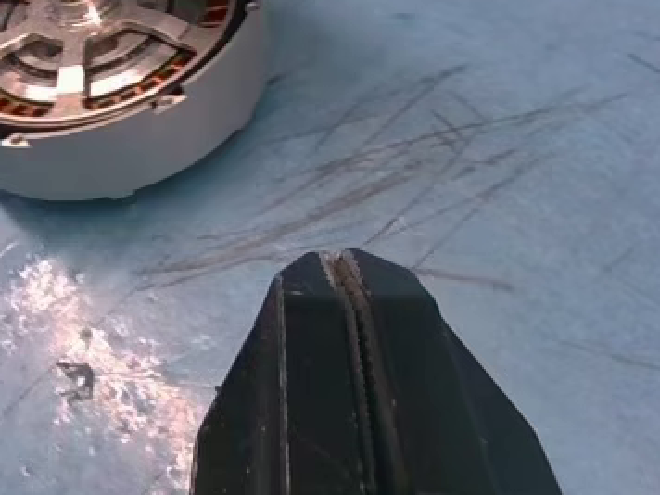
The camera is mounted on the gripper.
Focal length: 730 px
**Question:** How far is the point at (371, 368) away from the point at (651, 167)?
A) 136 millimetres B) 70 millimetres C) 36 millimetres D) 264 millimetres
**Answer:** A

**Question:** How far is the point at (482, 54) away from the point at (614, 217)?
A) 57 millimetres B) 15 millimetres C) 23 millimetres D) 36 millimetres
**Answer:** A

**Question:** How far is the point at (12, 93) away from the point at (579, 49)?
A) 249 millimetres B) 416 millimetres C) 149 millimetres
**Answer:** C

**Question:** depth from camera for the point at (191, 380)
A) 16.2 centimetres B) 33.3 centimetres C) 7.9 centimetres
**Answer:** A

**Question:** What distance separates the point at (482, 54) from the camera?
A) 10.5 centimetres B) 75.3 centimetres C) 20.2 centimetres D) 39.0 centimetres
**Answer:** C

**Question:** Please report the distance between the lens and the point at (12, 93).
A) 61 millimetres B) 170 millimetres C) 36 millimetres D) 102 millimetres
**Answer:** B

